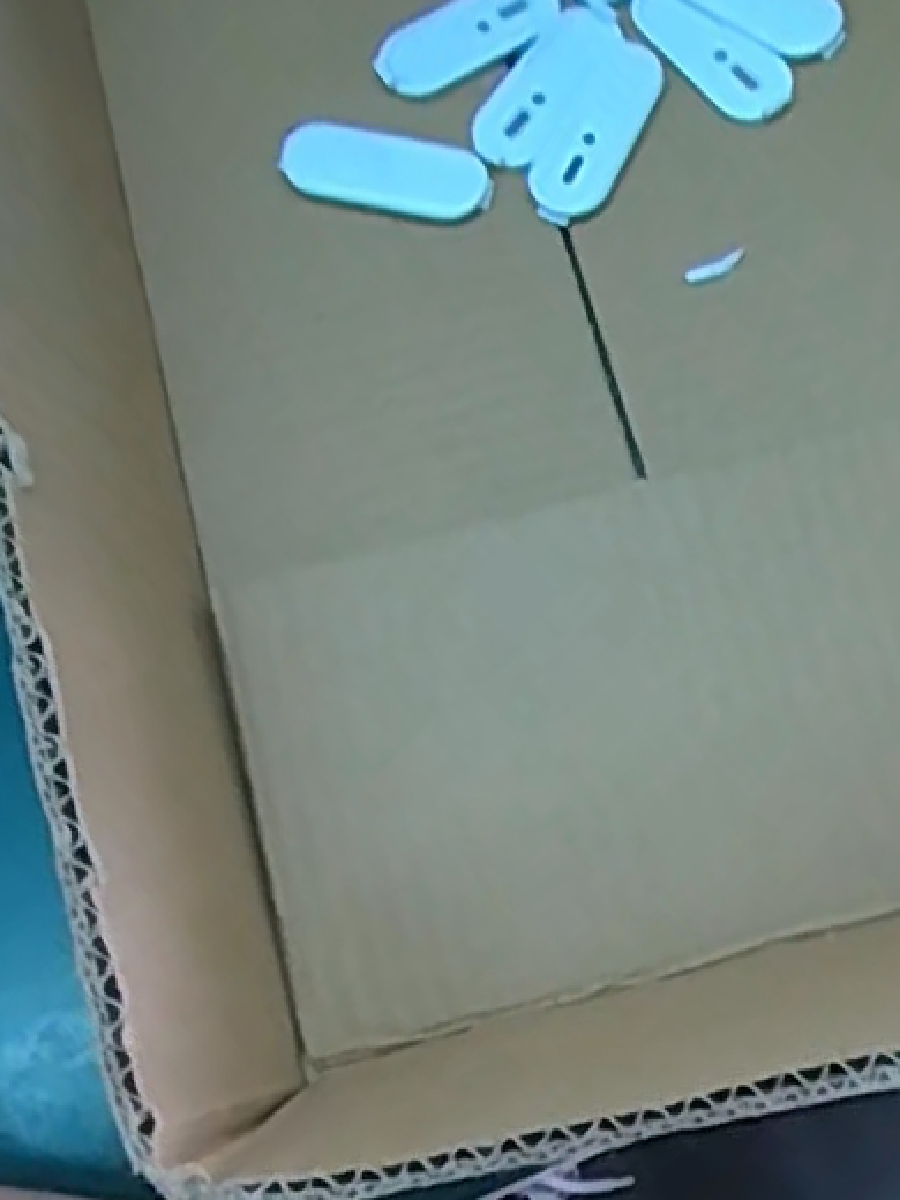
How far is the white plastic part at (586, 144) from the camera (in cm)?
31.9
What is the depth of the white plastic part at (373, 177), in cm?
31.4
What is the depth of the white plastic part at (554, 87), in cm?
32.4
